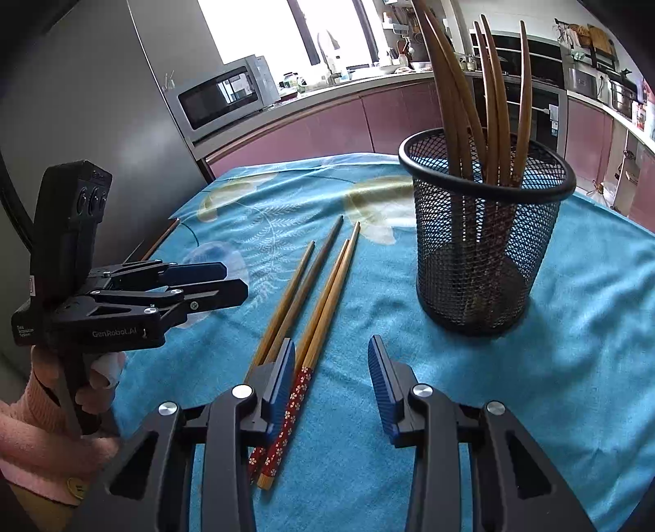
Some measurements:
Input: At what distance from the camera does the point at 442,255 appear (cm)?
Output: 11.3 cm.
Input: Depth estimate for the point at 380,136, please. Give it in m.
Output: 1.056 m.
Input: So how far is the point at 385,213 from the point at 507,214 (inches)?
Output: 6.6 in.
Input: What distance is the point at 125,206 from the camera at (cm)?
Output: 44.2 cm.
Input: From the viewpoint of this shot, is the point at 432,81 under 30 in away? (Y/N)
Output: N.
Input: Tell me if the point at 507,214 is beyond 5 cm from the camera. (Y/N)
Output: Y.
